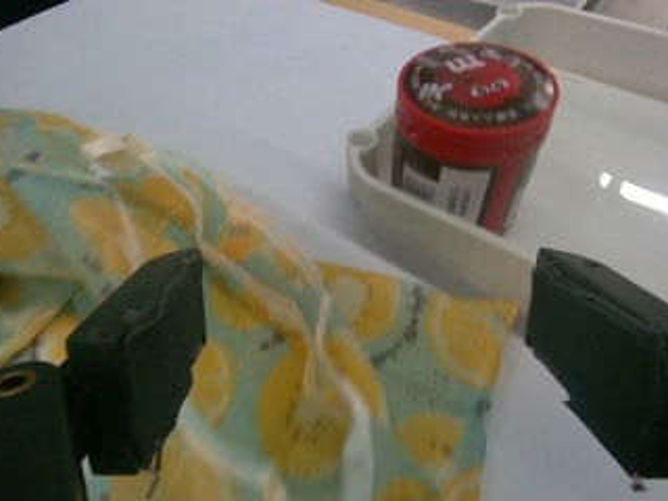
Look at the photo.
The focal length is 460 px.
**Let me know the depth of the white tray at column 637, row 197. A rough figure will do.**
Roughly 24 cm.

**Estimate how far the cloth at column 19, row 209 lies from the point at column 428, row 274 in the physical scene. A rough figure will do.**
Roughly 18 cm.

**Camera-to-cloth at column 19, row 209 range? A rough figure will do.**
Roughly 19 cm.

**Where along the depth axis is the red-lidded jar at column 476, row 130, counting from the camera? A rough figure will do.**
Roughly 17 cm.

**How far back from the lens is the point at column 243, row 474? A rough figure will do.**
Roughly 14 cm.

